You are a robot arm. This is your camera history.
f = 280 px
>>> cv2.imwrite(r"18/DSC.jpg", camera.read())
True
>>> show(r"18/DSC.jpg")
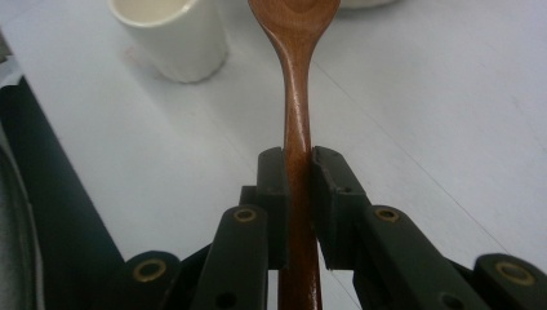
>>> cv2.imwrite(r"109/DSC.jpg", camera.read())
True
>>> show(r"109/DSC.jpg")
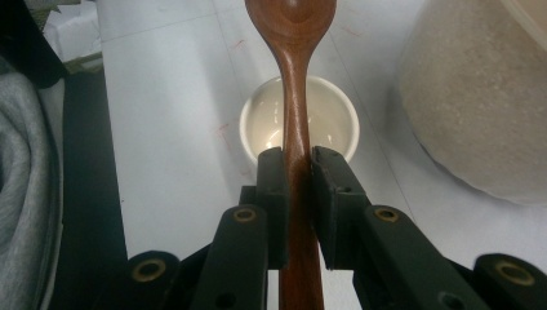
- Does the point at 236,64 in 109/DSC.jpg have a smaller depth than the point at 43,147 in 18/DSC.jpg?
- Yes
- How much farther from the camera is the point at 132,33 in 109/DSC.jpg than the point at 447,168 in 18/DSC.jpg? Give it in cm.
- 5.9 cm
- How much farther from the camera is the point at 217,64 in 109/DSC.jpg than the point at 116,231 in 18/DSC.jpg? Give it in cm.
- 4.2 cm
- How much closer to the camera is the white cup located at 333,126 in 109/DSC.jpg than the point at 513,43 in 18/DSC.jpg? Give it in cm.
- 5.1 cm
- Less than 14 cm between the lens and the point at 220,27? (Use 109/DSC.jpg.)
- No
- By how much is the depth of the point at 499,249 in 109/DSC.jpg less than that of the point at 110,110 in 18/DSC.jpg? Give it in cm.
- 3.7 cm
